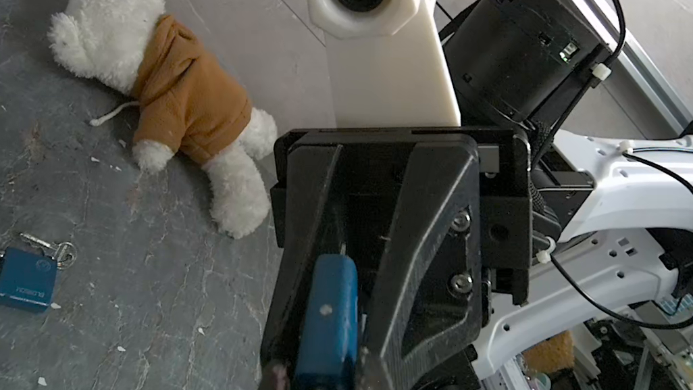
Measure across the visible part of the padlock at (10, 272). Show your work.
Actual size: about 3.8 cm
Endpoints: (10, 246), (11, 305)
Size in pixels = sqrt((11 - 10)^2 + (305 - 246)^2) = 59 px
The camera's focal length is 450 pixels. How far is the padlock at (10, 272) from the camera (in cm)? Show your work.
Depth = focal length * actual size / size in pixels = 450 * 3.8 / 59 = 29.0 cm
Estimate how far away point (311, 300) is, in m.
0.097
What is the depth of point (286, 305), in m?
0.118
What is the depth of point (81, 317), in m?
0.338
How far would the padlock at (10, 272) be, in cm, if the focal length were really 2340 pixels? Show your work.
Depth = focal length * actual size / size in pixels = 2340 * 3.8 / 59 = 150.7 cm
